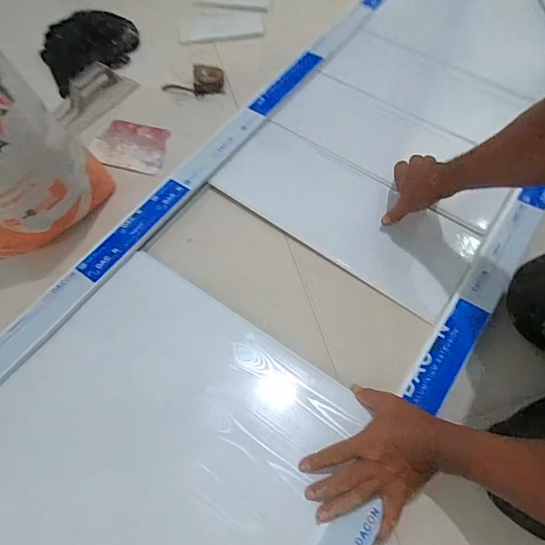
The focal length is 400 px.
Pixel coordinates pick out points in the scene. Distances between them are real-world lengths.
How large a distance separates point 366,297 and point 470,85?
66.5 centimetres

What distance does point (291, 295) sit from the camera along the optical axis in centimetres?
72.7

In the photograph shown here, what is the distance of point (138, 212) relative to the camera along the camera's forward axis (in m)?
0.735

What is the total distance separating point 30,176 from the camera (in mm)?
583

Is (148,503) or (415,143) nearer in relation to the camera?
(148,503)

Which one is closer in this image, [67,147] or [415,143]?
[67,147]

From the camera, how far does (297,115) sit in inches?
34.42

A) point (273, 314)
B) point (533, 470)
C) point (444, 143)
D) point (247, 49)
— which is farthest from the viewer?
point (247, 49)

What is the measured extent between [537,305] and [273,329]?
403 millimetres

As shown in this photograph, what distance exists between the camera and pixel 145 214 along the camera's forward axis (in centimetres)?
73.4

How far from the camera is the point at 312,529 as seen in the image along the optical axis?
1.635ft

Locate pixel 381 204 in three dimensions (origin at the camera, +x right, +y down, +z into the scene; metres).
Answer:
(0.216, -0.134, 0.800)

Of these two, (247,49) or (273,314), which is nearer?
(273,314)

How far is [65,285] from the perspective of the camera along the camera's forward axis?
2.160ft

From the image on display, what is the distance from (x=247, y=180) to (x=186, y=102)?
30.0cm

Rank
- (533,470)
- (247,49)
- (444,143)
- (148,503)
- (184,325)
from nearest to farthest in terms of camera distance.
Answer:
(533,470) → (148,503) → (184,325) → (444,143) → (247,49)

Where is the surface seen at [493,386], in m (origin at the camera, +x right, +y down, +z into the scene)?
(0.340, 0.176, 0.621)

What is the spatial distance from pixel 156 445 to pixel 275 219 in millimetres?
442

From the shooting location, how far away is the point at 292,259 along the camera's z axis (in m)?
0.737

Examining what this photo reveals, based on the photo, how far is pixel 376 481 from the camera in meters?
0.493

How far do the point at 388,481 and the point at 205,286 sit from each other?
16.81 inches

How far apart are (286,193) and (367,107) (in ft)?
1.016

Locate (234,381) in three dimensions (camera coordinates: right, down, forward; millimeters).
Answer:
(-56, 163, 599)
